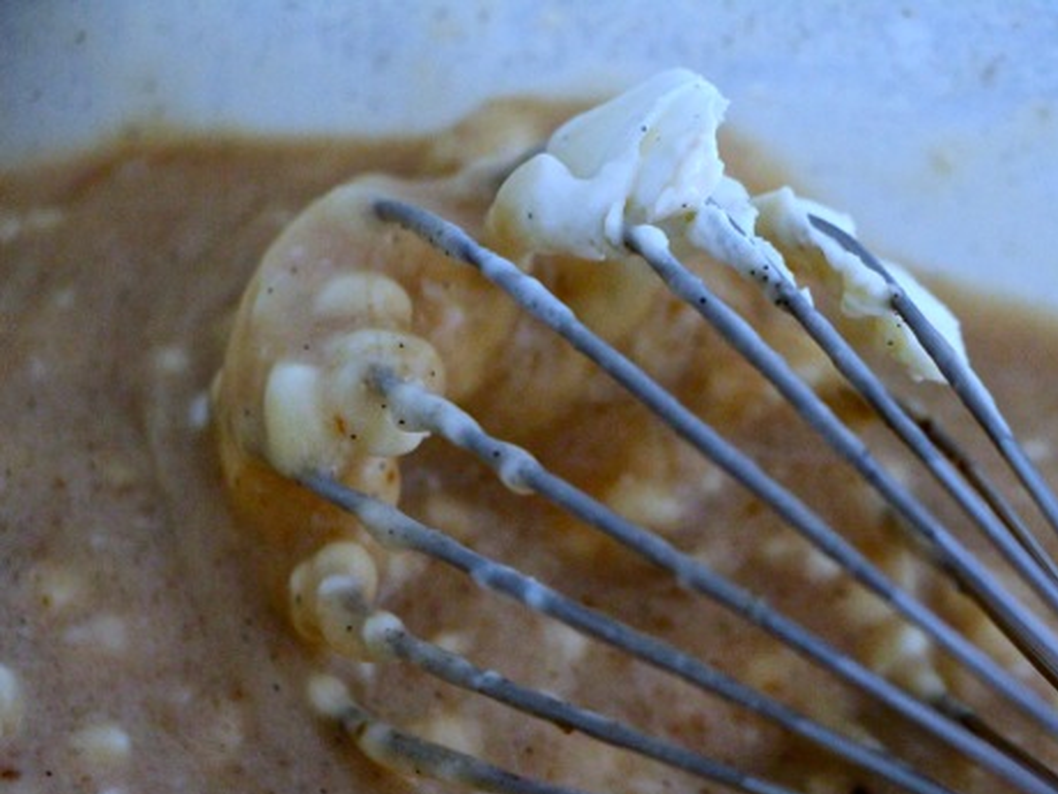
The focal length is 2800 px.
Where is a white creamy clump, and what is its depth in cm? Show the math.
Pixel: (693, 208)
Endpoints: (546, 148), (960, 327)
Size in pixels = sqrt((960 - 546)^2 + (327 - 148)^2) = 451 px
True size: about 5.0 cm
Distance from the camera = focal length * true size / size in pixels = 2800 * 5.0 / 451 = 31.0 cm
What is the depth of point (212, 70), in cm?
35.7
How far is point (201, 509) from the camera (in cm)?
32.3
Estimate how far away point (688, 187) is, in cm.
30.5
